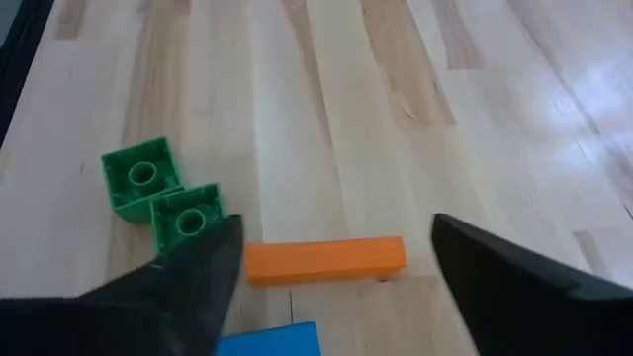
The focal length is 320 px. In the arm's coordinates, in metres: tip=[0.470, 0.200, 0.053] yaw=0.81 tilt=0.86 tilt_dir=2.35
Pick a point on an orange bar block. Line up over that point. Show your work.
Orange bar block: pixel (302, 262)
Where the gripper would land: (334, 260)
Error right in the image ≈ -0.014 m
Error up in the image ≈ -0.001 m
Image right, in the arm's axes = (cos(yaw), sin(yaw)) = (cos(0.81), sin(0.81)) = (0.689, 0.724)
Image up, in the arm's axes = (-sin(yaw), cos(yaw)) = (-0.724, 0.689)
Move = error right × image right + error up × image up = -0.014 × (0.689, 0.724) + (-0.001) × (-0.724, 0.689) = (-0.009, -0.011) m
Goal = tip + move = (0.470, 0.200) + (-0.009, -0.011) = (0.461, 0.189) m
Distance to move = √((-0.009)² + (-0.011)²) = 0.014 m
Lined up to begin with (within 0.02 m)? 0.014 < 0.02, so yes
